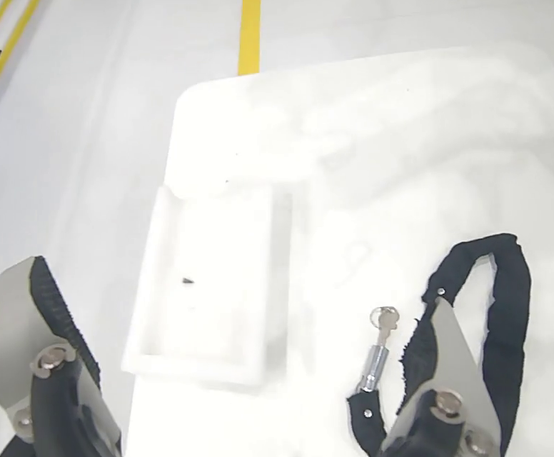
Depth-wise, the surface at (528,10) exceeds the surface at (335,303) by 123.2 centimetres.
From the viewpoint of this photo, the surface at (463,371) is 9.1 centimetres away.
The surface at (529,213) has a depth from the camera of 44.5 centimetres.
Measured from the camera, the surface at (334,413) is 34.9 centimetres away.
